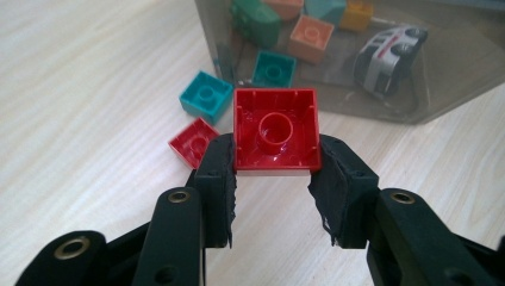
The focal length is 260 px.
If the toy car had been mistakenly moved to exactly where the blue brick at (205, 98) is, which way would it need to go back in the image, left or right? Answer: right
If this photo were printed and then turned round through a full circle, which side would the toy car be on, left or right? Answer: right
